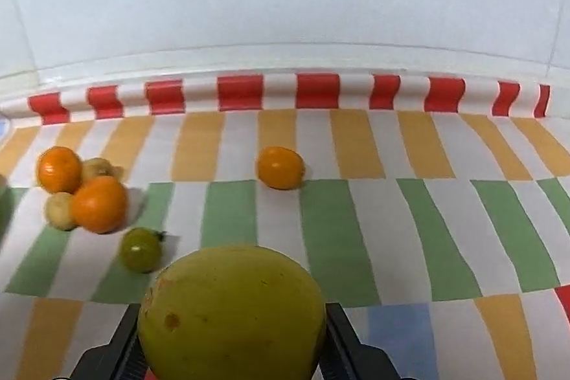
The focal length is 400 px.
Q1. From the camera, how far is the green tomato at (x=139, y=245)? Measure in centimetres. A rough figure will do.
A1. approximately 24 cm

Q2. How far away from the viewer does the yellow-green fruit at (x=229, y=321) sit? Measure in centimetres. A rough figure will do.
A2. approximately 8 cm

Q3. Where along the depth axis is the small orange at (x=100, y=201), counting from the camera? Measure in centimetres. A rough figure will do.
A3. approximately 26 cm

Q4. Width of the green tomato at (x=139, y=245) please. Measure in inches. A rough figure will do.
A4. approximately 1 in

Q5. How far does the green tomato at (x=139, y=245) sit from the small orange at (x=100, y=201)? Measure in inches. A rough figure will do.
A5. approximately 2 in

